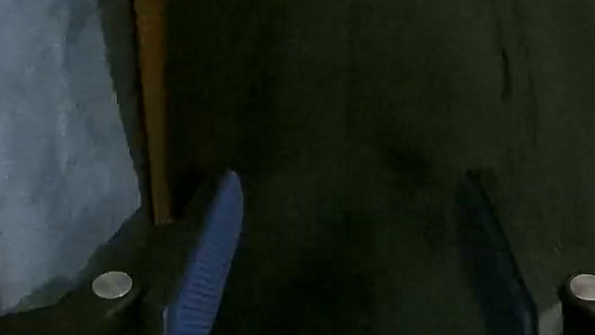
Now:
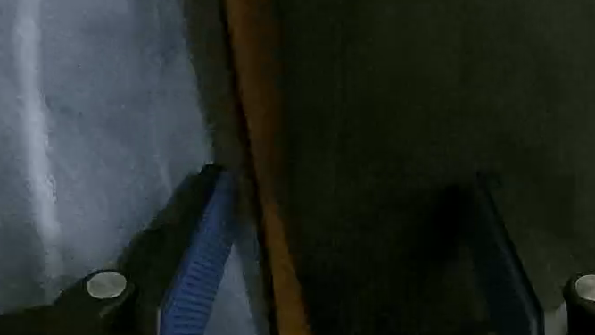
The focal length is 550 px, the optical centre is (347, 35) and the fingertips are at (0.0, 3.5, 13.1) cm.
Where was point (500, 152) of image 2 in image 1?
[399, 152]
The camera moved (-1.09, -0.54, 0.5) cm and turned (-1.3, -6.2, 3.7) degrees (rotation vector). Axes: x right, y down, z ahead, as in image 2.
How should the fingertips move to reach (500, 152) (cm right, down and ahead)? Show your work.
In image 1: (399, 152)
Lens distortion: too large to triangulate
Estimated depth ~ 12.9 cm
Right of the camera ~ 3.8 cm
Down from the camera ~ 2.9 cm
Offset = (right, down, depth) - fingertips = (3.8, 2.9, 12.9) - (0.0, 3.5, 13.1) = (3.8, -0.6, -0.2) cm
Between the fingers? maybe
